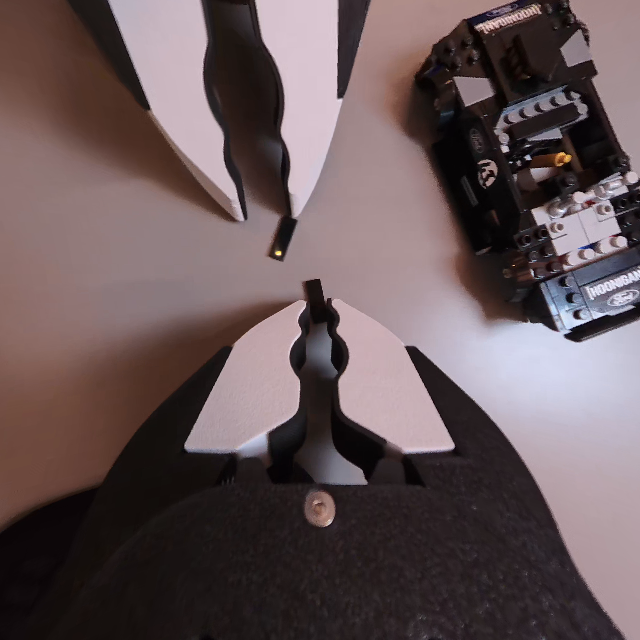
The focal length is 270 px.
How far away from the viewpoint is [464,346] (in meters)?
0.15

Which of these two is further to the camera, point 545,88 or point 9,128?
point 9,128

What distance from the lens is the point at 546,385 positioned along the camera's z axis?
14.7 centimetres

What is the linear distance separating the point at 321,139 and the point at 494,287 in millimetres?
118

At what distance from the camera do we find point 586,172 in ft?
0.40

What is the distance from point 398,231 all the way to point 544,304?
0.255 ft

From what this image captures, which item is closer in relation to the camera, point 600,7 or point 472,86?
point 472,86

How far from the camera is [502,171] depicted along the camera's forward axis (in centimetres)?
12.4

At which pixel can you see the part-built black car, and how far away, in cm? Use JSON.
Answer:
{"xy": [539, 165], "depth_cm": 13.4}

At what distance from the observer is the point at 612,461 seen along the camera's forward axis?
0.14 metres

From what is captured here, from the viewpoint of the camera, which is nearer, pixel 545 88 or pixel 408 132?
pixel 545 88

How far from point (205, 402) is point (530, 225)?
15.2 centimetres

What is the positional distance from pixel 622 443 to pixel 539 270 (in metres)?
0.11

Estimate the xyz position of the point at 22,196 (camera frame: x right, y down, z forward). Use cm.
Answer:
(-16.7, -6.9, 15.1)

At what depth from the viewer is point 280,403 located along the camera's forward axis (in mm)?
75

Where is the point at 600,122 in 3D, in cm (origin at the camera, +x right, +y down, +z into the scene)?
(13.0, -9.2, 12.5)

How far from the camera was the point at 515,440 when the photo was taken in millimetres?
146

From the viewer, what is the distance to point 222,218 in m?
0.15
